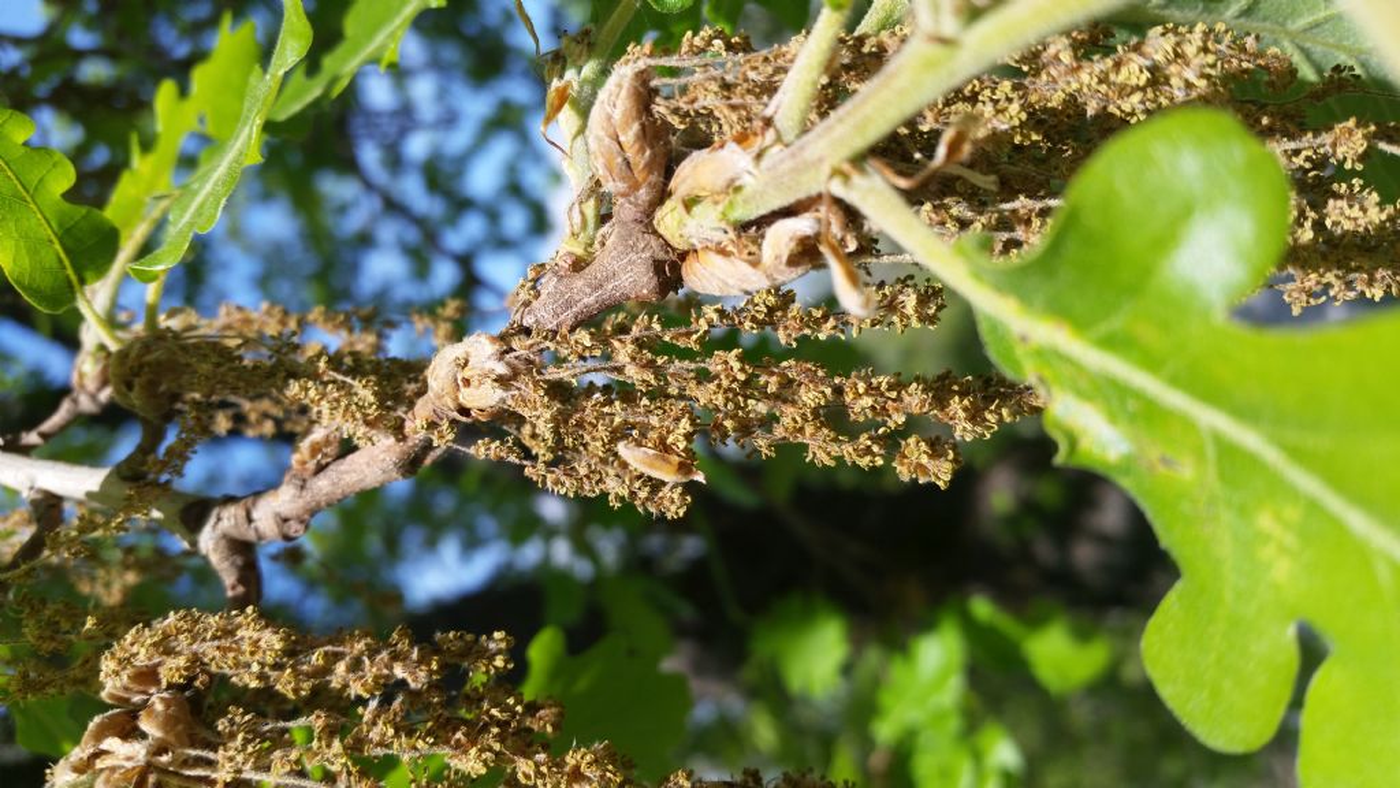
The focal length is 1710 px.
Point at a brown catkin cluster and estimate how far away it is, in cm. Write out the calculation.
Pixel: (721, 397)
Endpoints: (465, 409), (1028, 389)
Span in the image = sqrt((1028 - 465)**2 + (409 - 389)**2) = 563 px
Actual span ~ 5.0 cm
Depth = focal length * actual span / span in the image = 1710 * 5.0 / 563 = 15.2 cm
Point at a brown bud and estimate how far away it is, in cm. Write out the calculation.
Pixel: (629, 141)
Endpoints: (621, 66), (637, 218)
Span in the image = sqrt((637 - 621)**2 + (218 - 66)**2) = 153 px
Actual span ~ 1.3 cm
Depth = focal length * actual span / span in the image = 1710 * 1.3 / 153 = 14.5 cm
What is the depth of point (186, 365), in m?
0.178
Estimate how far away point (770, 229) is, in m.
0.140
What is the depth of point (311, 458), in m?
0.172
